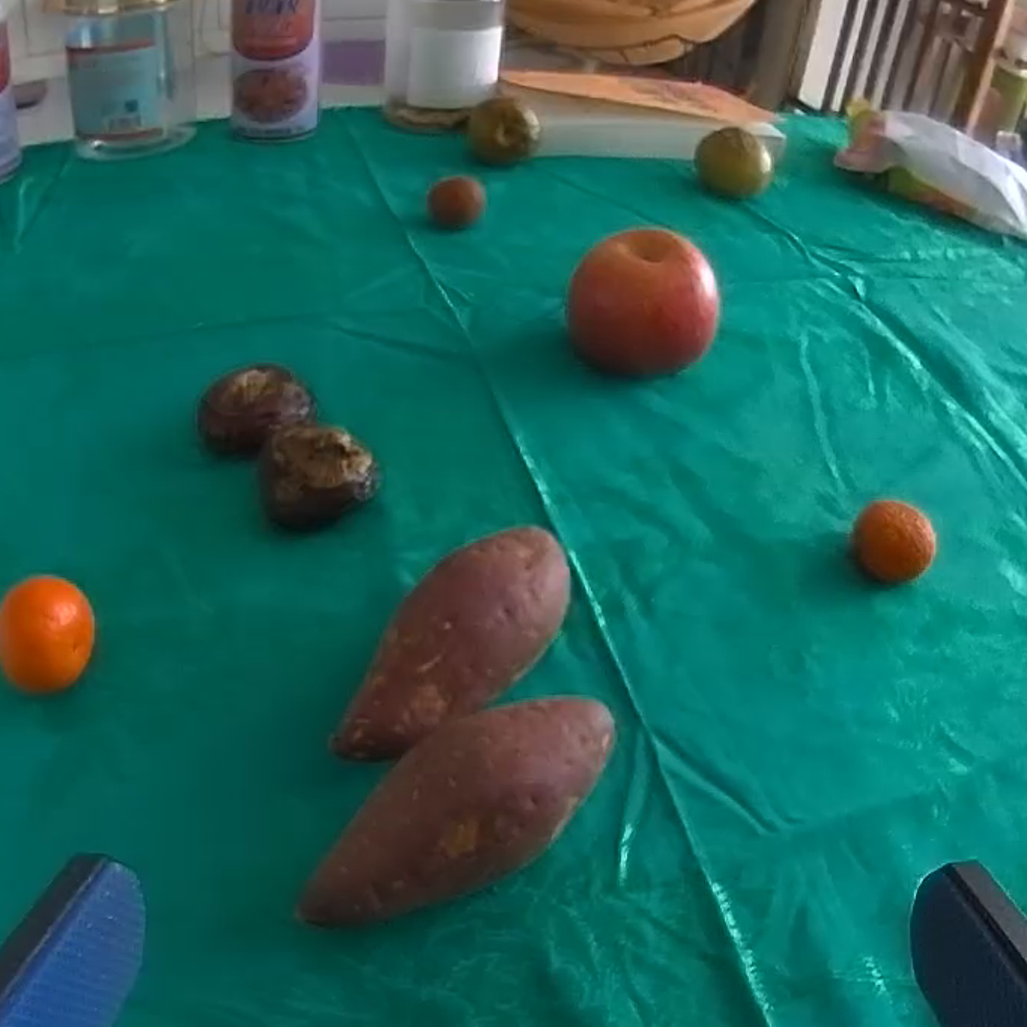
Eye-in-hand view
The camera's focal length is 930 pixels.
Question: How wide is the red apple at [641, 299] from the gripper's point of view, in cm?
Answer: roughly 6.4 centimetres

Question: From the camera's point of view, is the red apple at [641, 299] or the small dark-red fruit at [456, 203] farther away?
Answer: the small dark-red fruit

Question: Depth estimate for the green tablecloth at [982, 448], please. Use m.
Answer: roughly 0.400 metres

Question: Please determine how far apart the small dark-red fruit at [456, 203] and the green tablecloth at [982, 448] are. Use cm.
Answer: roughly 30.0 centimetres

